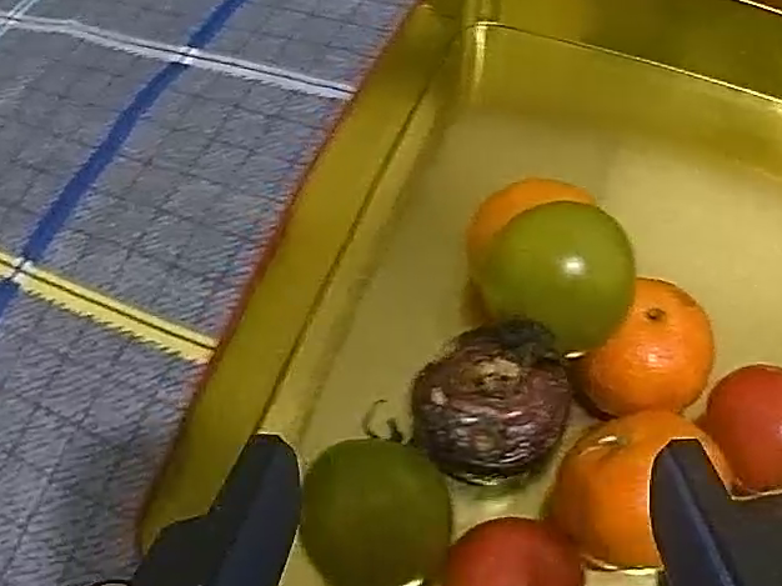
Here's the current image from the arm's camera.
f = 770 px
Input: Based on the photo, is the dark wrinkled fruit at (491, 406) narrow enough to grip with fingers that open to 7 cm? Return a boolean.
Output: True
Input: Does the large green fruit at (561, 265) measure less than 5 cm in width? Return a boolean.
Output: True
Input: What is the camera-frame offset (left/right, up/down, forward/back) of the dark wrinkled fruit at (491, 406) relative to the large green fruit at (561, 265)?
Output: Left 1.5 cm; down 3.3 cm; forward 1.2 cm.
